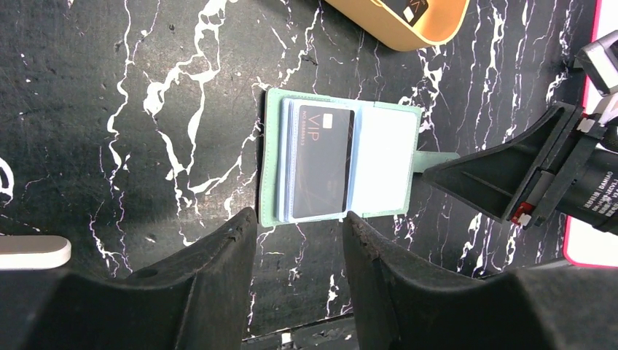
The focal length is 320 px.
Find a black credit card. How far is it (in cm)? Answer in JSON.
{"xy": [325, 122], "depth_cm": 24.3}
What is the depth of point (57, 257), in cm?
16.3
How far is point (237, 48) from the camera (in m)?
0.21
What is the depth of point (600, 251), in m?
0.47
